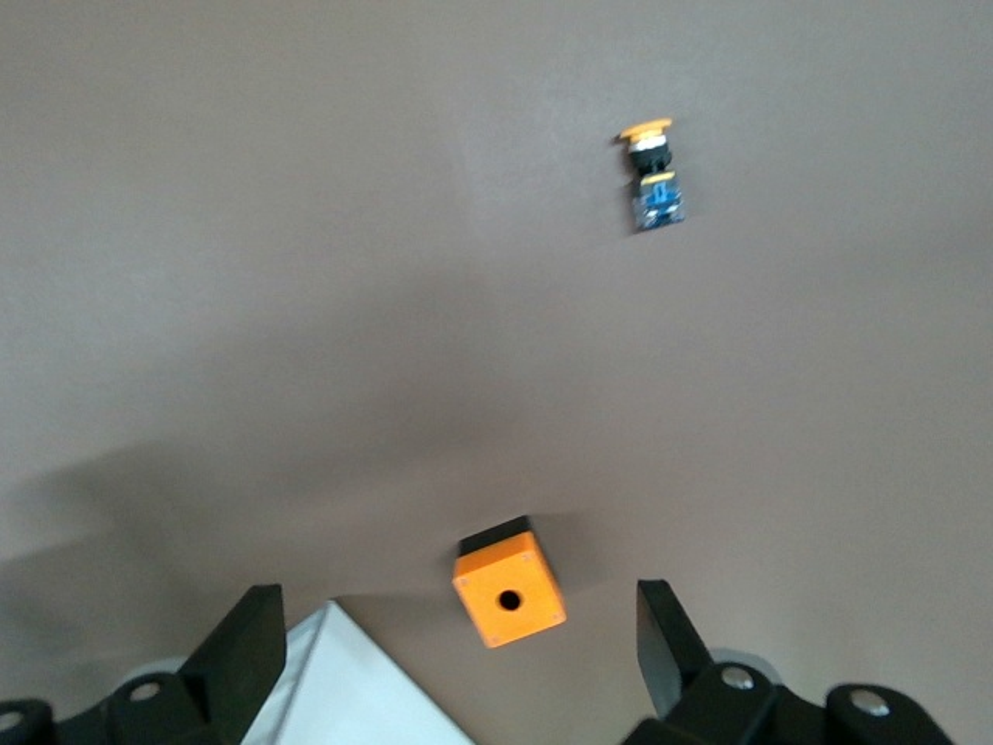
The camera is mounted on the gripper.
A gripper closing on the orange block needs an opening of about 81 mm.
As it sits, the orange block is 62 mm tall.
